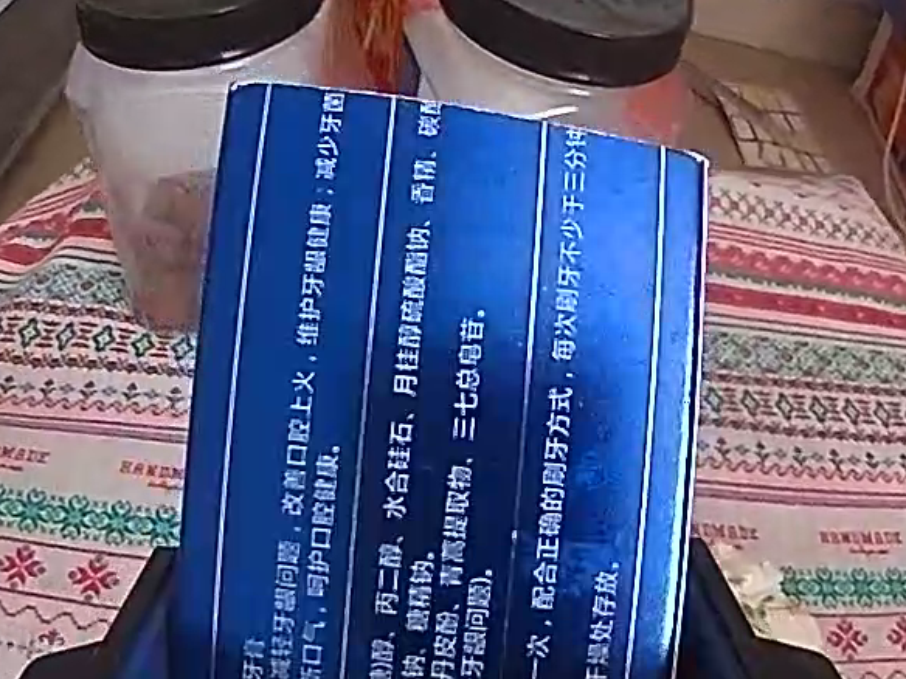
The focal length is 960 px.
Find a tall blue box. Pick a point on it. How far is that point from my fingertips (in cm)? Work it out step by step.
Where the fingertips would meet: pixel (429, 579), depth: about 13.1 cm
Tall blue box: pixel (435, 506), depth: about 10.4 cm
Ahead = object depth - fingertip depth = 10.4 - 13.1 = -2.7 cm
Right of the fingertips: about 0.1 cm
Down from the fingertips: about -1.5 cm
Distance = sqrt(ahead^2 + right^2 + down^2) = sqrt((-2.7)^2 + 0.1^2 + (-1.5)^2) = 3.1 cm
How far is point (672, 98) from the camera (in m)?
0.339
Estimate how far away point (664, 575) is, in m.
0.103
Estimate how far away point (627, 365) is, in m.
0.106
